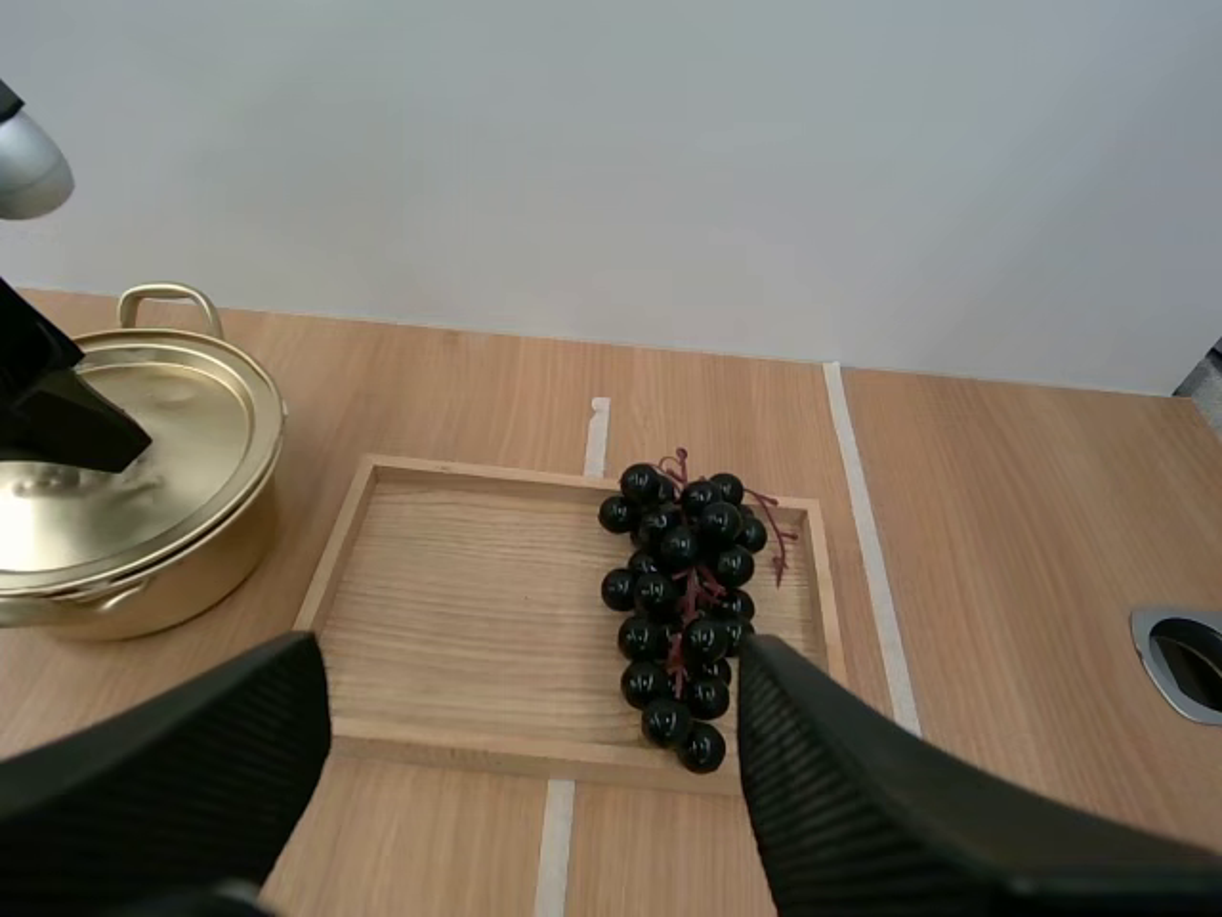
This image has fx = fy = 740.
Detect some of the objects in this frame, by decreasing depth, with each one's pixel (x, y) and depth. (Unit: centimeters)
wooden tray: [459, 616], 37.2 cm
gold pot lid: [212, 417], 36.5 cm
black grape bunch: [684, 600], 35.6 cm

